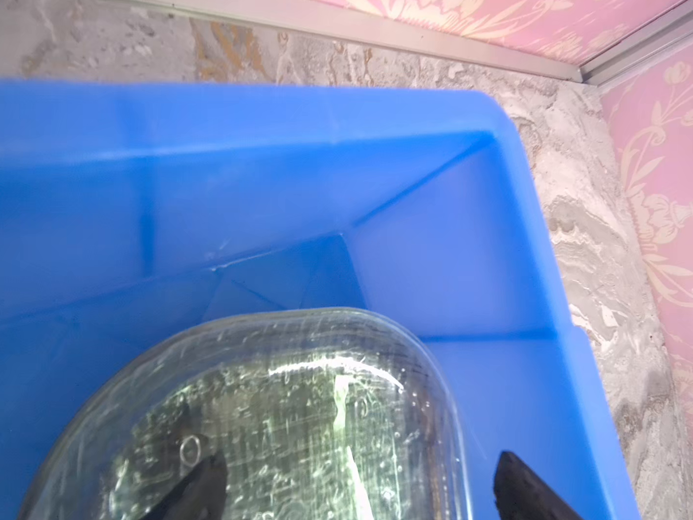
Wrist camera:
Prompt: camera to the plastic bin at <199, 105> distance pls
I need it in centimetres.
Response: 5.3 centimeters

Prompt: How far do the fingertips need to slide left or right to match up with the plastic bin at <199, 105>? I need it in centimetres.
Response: 2.6 centimeters left

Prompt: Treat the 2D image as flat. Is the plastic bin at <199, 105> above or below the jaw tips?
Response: above

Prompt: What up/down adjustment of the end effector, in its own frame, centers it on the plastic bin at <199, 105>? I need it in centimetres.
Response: 8.8 centimeters up

